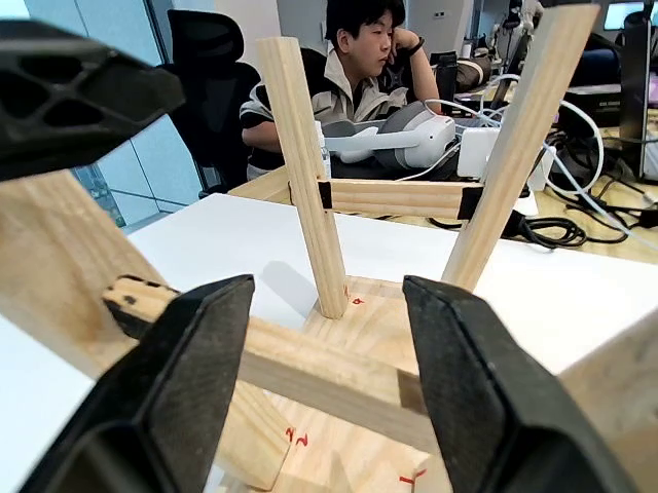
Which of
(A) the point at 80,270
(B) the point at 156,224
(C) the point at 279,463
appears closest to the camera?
(A) the point at 80,270

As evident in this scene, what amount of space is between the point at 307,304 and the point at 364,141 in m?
0.389

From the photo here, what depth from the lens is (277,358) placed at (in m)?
0.105

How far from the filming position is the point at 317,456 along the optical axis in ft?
0.621

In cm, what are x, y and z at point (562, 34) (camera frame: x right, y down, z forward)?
(11.6, -11.4, 15.2)

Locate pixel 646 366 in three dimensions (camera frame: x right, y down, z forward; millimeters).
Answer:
(68, 22, 66)

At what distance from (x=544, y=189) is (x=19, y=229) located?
2.161 feet

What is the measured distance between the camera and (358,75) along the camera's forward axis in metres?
1.020

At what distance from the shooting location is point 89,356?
0.110 meters

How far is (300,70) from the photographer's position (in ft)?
0.727

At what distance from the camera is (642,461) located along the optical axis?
61 millimetres

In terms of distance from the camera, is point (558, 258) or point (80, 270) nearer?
point (80, 270)

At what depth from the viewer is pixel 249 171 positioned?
1.110 m

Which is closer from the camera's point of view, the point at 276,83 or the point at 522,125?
the point at 522,125

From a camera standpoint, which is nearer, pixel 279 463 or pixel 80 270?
pixel 80 270

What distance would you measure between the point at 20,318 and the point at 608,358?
16.9cm

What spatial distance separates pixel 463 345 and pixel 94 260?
0.119 meters

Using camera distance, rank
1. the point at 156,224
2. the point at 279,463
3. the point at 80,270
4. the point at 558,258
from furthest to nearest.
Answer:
the point at 156,224
the point at 558,258
the point at 279,463
the point at 80,270

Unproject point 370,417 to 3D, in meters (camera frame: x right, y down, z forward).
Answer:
(0.014, 0.052, 0.106)

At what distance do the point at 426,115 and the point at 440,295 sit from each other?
60.1cm

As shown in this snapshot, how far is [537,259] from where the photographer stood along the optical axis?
374 millimetres

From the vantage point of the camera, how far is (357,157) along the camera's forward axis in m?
0.659

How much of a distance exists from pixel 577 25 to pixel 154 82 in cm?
19.3
